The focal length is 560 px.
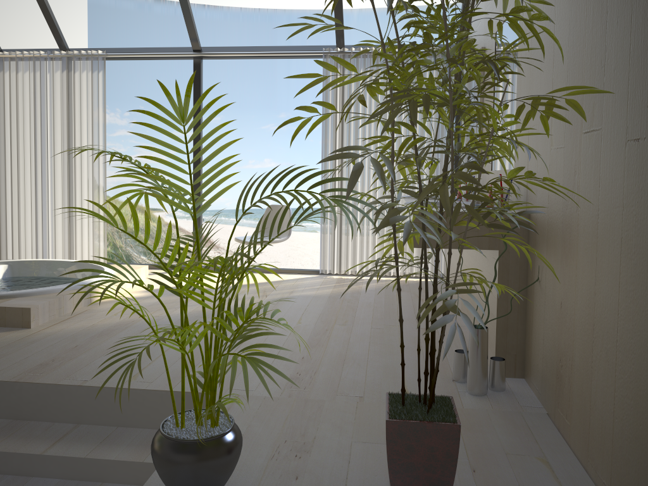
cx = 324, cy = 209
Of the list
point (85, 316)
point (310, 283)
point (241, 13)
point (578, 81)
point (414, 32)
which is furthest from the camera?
point (241, 13)

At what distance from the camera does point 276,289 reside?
4.61 m

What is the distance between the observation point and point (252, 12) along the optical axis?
15341 mm

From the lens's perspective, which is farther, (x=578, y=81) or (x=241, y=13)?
(x=241, y=13)

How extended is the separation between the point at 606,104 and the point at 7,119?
553cm

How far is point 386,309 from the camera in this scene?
3948 millimetres

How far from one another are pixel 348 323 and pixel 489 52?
2.01m

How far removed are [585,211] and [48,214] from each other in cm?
514

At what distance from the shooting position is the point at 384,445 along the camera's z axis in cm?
194

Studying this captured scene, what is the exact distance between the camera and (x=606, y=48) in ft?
5.58

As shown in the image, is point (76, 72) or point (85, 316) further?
point (76, 72)

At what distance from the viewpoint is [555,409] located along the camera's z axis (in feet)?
6.99

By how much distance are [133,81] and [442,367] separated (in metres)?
13.6

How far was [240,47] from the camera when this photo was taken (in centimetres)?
534

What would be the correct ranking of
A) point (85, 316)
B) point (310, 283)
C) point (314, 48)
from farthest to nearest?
point (314, 48)
point (310, 283)
point (85, 316)

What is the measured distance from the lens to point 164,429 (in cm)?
158

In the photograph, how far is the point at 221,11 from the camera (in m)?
15.2

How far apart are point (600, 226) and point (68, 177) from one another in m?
5.01

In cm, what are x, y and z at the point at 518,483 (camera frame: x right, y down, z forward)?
(59, 84, 171)

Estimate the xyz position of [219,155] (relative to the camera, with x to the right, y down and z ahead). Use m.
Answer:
(-2.88, -1.47, 15.41)

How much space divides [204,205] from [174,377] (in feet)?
4.38

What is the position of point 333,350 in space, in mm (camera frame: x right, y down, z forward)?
(53, 755, 3002)

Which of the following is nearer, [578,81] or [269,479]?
[269,479]
